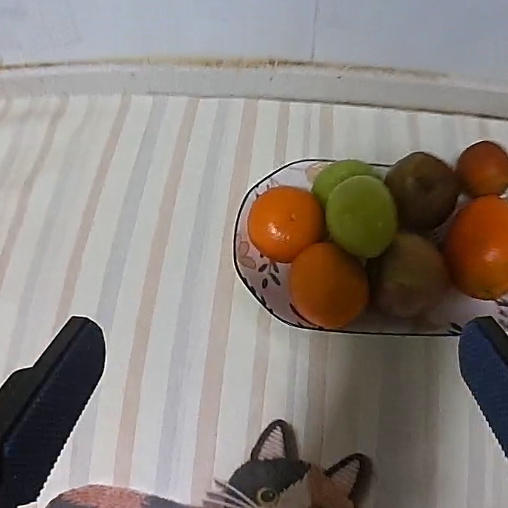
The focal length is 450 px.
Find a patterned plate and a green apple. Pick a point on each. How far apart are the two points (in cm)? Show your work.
Patterned plate: pixel (266, 280), depth ≈ 36.2 cm
Green apple: pixel (359, 210), depth ≈ 31.0 cm
Gap across the image ≈ 8.9 cm
Depth gap = 36.2 - 31.0 = 5.2 cm
Total distance = sqrt(gap across the image^2 + depth gap^2) = sqrt(8.9^2 + 5.2^2) = 10.3 cm
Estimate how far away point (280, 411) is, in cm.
32.0
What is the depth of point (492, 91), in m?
0.45
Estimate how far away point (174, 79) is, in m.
0.47
